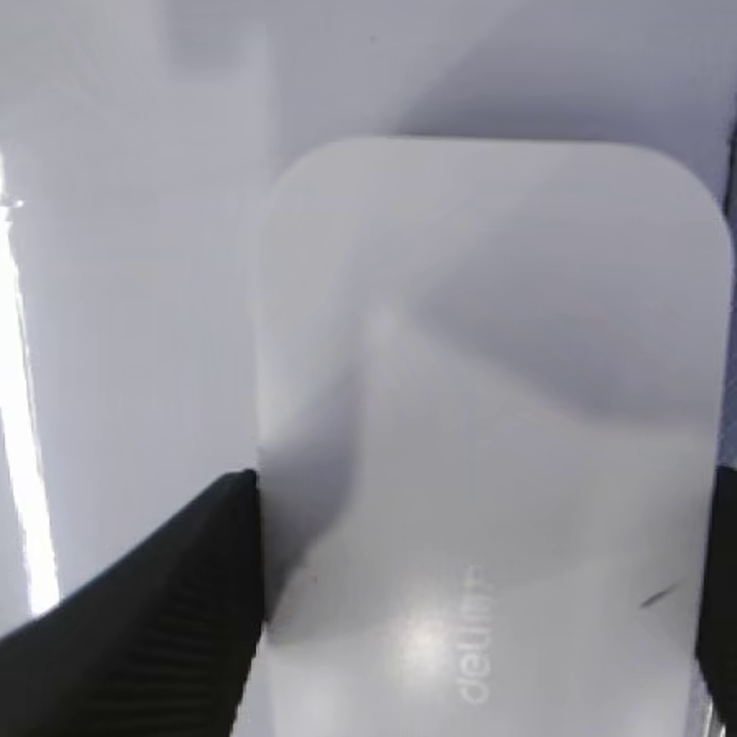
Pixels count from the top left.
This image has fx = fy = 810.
Tell me the sideways offset of the eraser at (493, 399) relative to the end effector.
3 millimeters right

How much should the hand move up or down, in its own frame, to line up with the eraser at (493, 399)?
24 millimeters up

How far off is the eraser at (493, 399) from whoever took this picture?
approx. 105 millimeters

